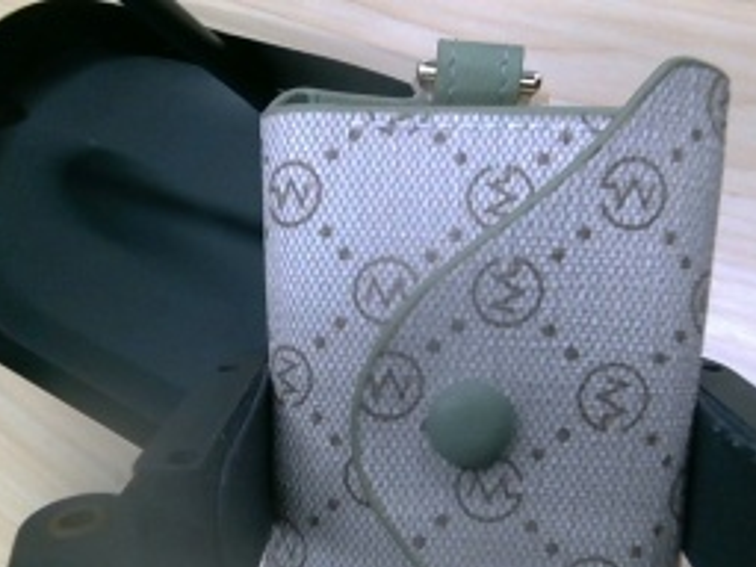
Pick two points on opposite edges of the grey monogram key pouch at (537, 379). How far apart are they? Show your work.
Actual size ≈ 5.3 cm
Opposite edges: (273, 376), (695, 381)
Apparent size = sqrt((695 - 273)^2 + (381 - 376)^2) = 422 px
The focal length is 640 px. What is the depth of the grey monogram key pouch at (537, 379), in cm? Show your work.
Distance = focal length * actual size / apparent size = 640 * 5.3 / 422 = 8.0 cm
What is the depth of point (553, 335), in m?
0.07
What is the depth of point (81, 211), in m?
0.29
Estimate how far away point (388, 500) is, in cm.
8.0
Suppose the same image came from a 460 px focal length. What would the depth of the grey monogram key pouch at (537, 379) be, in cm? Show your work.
Distance = focal length * actual size / apparent size = 460 * 5.3 / 422 = 5.8 cm
